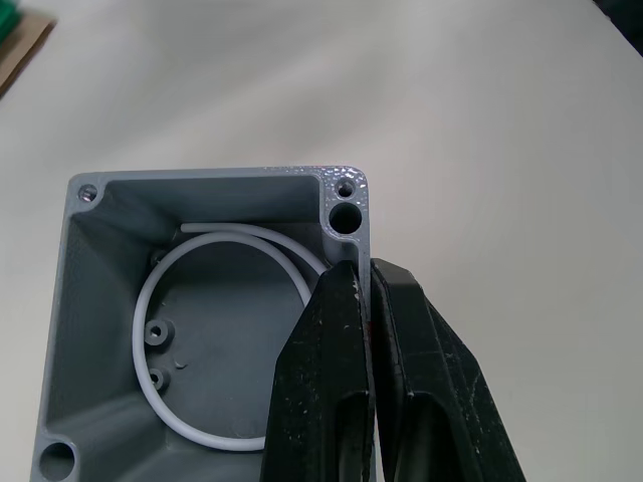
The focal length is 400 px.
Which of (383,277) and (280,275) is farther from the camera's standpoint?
(280,275)

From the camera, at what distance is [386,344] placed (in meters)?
0.068

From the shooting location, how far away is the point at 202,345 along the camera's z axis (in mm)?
115

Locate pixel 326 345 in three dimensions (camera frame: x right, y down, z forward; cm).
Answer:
(0.1, 1.7, 6.5)

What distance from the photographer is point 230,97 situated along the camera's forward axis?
16.4 centimetres

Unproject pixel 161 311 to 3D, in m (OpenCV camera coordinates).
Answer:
(-0.048, 0.021, 0.117)

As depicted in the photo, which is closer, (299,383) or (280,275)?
(299,383)

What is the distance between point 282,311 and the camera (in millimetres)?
116

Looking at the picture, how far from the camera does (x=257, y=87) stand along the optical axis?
0.164 meters

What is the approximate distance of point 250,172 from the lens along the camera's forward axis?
0.088 meters

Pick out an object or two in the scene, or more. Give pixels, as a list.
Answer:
- white ring (171, 302)

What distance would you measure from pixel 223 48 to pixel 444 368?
162 millimetres

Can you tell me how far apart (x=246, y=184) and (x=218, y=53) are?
106 mm

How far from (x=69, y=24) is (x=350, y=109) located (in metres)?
0.135

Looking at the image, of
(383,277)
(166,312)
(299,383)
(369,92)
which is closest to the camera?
(299,383)

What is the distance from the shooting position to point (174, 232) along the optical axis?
11.9 cm

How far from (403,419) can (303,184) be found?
0.055 metres

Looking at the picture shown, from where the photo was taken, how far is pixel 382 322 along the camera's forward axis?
0.072 metres
